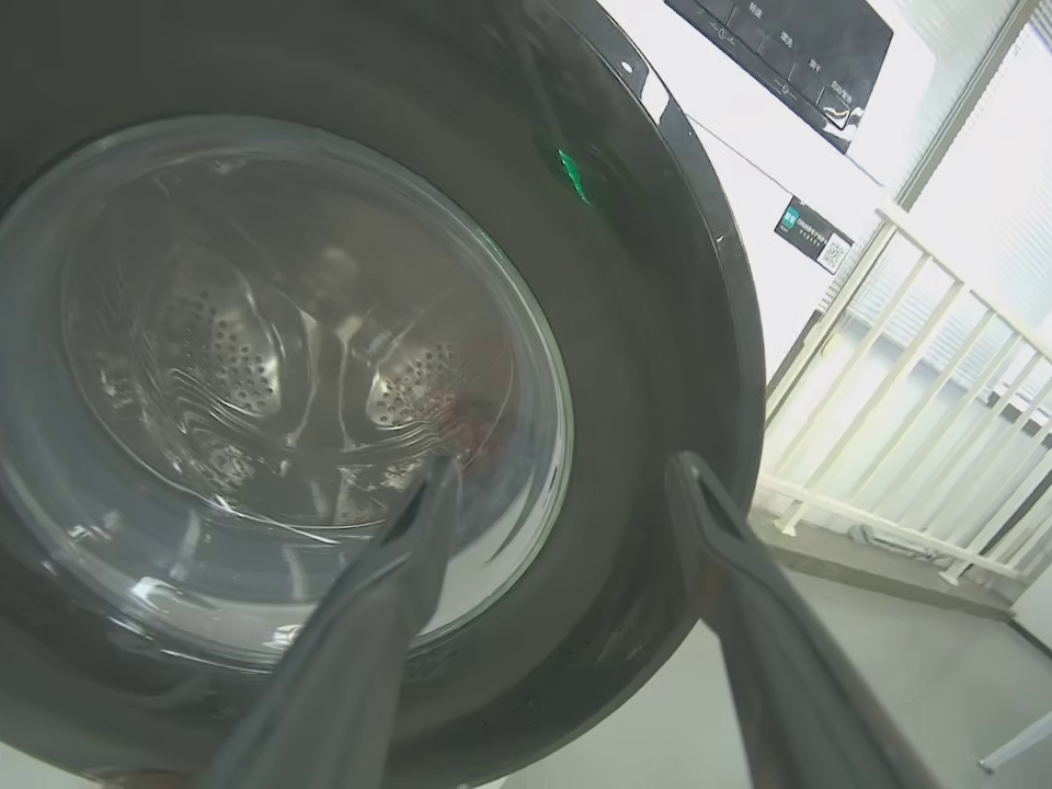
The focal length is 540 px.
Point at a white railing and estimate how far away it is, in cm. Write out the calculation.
Location: (944, 447)
Edge pixels: (836, 527), (1017, 317)
Size in the image = sqrt((1017 - 836)^2 + (527 - 317)^2) = 277 px
True size ≈ 87.1 cm
Depth = focal length * true size / size in the image = 540 * 87.1 / 277 = 169.8 cm
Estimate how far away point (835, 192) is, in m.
0.350
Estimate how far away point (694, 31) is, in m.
0.284
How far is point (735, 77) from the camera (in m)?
0.302
